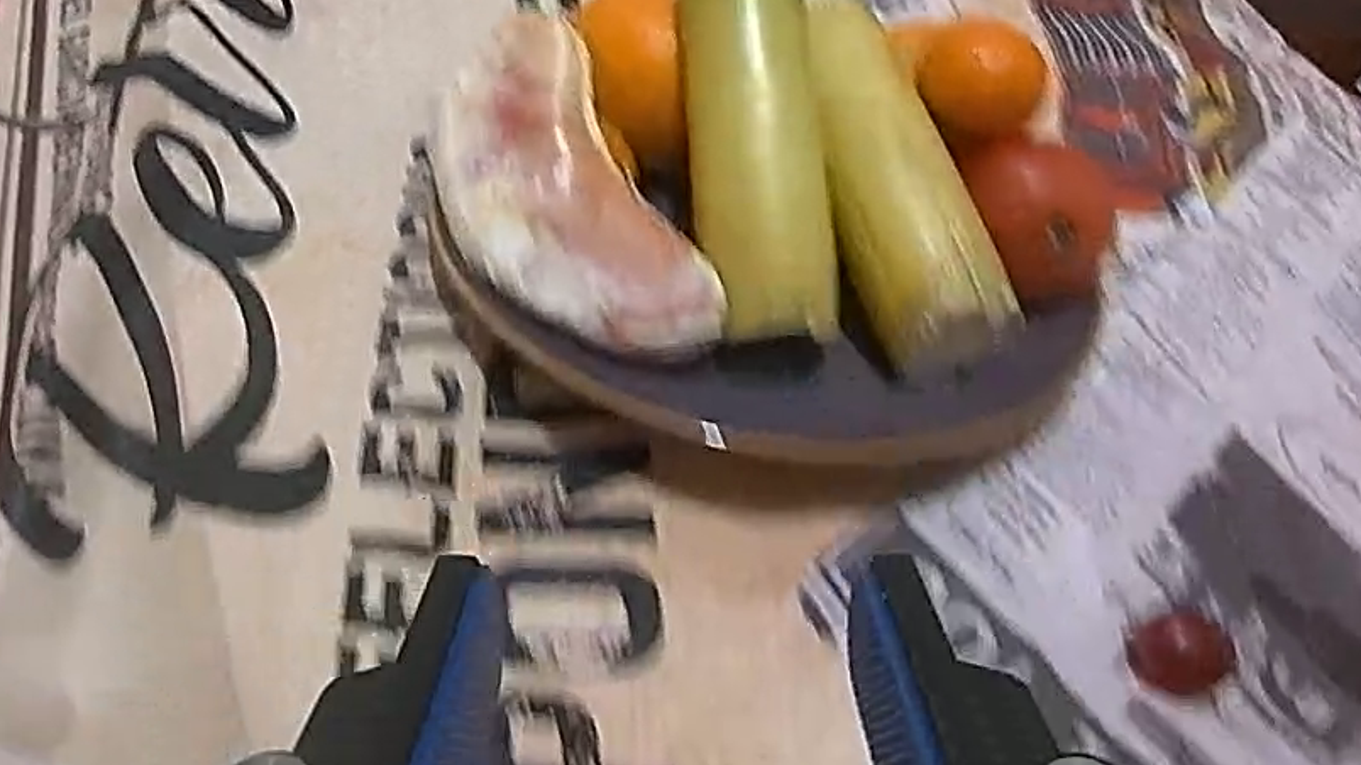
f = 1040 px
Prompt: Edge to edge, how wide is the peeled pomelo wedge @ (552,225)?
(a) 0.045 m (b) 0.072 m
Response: a

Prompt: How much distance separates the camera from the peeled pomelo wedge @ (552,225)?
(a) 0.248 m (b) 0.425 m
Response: a

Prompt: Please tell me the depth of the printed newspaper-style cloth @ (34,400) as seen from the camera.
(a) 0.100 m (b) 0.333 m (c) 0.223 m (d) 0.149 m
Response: c

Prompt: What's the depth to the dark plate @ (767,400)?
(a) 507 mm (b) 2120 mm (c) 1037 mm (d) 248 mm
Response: d

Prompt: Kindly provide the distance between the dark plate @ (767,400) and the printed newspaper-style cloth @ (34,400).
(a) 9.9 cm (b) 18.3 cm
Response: b

